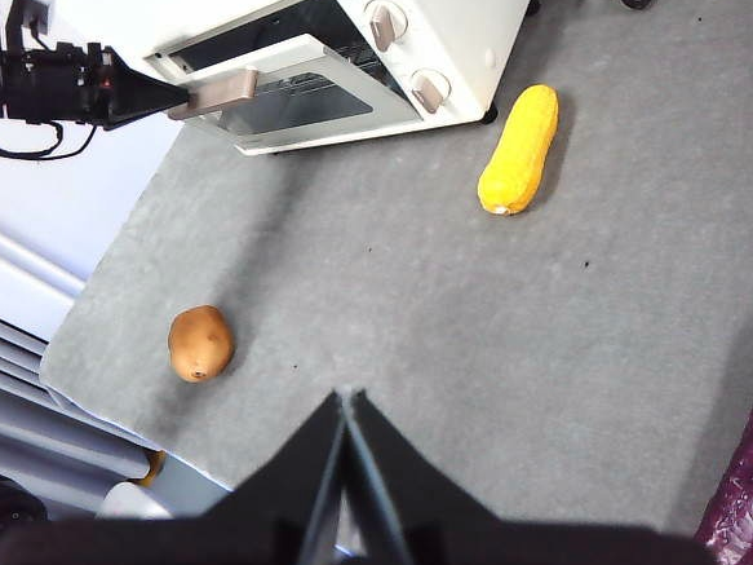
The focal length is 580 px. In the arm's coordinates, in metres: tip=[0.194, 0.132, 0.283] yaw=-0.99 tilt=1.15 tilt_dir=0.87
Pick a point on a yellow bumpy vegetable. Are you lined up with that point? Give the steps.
Yellow bumpy vegetable: pixel (509, 182)
Where the gripper would land if lowered straight down: below the image
Error right in the image ≈ 0.009 m
Error up in the image ≈ 0.296 m
Image right, in the arm's axes = (cos(yaw), sin(yaw)) = (cos(-0.99), sin(-0.99)) = (0.549, -0.836)
Image up, in the arm's axes = (-sin(yaw), cos(yaw)) = (0.836, 0.549)
Move = error right · image right + error up · image up = 0.009 · (0.549, -0.836) + 0.296 · (0.836, 0.549) = (0.252, 0.155) m
Goal = tip + move = (0.194, 0.132) + (0.252, 0.155) = (0.446, 0.287) m
Length of the move = √(0.252² + 0.155²) = 0.296 m
Lined up (within 0.02 m)? 0.296 ≥ 0.02, so no
